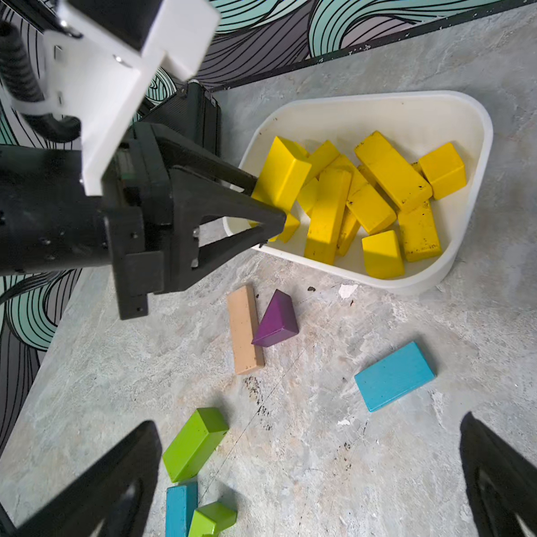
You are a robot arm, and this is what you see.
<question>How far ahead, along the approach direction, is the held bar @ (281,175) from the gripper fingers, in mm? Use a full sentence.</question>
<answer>Looking down the gripper's axis, the fingertips are behind the held bar @ (281,175) by 134 millimetres.</answer>
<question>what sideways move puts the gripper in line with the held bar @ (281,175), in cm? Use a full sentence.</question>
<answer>The left-right offset of the held bar @ (281,175) with respect to the end effector is 1.5 centimetres to the left.</answer>
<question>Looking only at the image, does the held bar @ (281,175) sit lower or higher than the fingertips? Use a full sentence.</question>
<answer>In the image, the held bar @ (281,175) appears higher than the fingertips.</answer>
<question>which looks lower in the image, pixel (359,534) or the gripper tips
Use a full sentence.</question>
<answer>Pixel (359,534) is lower in the image.</answer>
